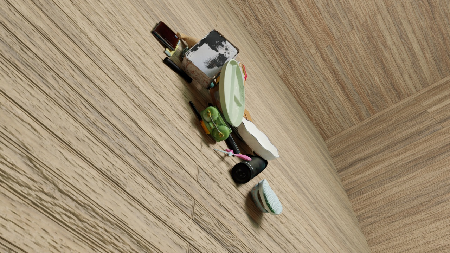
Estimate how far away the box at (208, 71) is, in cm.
116.5
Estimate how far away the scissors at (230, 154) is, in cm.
105.3
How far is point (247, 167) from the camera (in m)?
1.097
